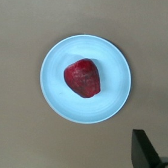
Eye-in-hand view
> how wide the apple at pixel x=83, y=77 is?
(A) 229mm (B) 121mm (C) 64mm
(C) 64mm
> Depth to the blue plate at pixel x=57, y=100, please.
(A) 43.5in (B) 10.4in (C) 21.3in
(C) 21.3in
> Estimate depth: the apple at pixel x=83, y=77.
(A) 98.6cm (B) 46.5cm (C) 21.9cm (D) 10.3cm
(B) 46.5cm
